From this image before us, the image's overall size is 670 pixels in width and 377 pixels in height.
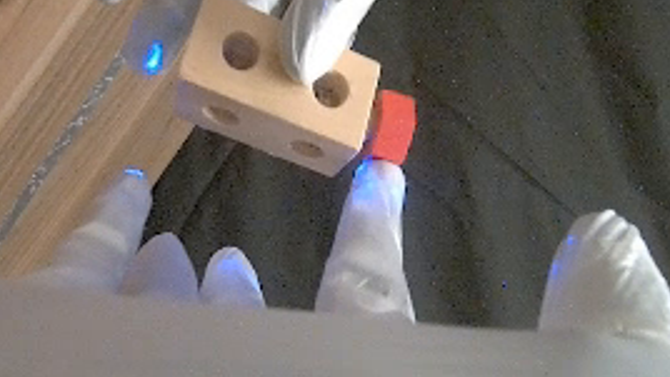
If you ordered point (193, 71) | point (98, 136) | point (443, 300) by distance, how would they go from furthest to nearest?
point (443, 300)
point (98, 136)
point (193, 71)

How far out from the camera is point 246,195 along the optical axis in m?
0.67

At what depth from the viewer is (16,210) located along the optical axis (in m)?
0.39

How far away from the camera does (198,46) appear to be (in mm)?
175

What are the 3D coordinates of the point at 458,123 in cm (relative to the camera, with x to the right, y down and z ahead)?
(15.4, -7.3, 71.8)

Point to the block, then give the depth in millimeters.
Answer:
(281,78), 178 millimeters

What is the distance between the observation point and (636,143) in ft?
2.43

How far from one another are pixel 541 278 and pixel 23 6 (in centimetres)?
62.7

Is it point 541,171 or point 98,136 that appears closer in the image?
point 98,136

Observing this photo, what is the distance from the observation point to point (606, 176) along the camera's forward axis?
73.3 cm

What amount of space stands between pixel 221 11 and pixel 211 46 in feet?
0.04

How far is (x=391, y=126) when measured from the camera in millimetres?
187

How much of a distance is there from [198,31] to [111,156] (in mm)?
358

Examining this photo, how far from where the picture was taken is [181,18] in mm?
228

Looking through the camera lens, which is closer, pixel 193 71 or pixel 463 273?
pixel 193 71

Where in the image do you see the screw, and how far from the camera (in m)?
(388, 131), 0.186 m

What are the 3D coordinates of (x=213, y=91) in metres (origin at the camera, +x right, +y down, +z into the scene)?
(-0.038, -0.028, 0.173)

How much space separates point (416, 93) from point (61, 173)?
441mm

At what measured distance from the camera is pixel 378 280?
0.13 m
